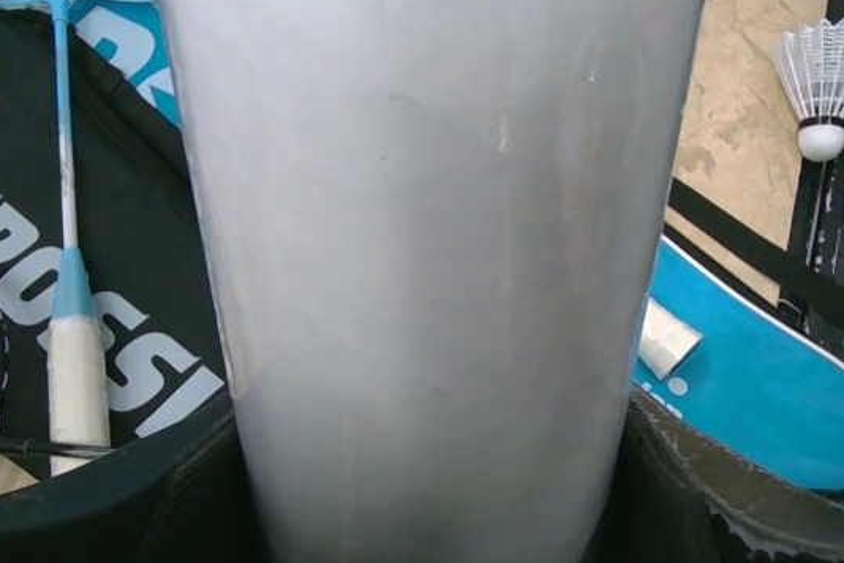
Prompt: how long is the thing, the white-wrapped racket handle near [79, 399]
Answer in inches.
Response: 2.7 in

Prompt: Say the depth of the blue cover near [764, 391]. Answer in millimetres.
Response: 342 mm

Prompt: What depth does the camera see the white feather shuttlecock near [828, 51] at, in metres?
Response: 0.406 m

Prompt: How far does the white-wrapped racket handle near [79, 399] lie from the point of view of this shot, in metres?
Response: 0.343 m

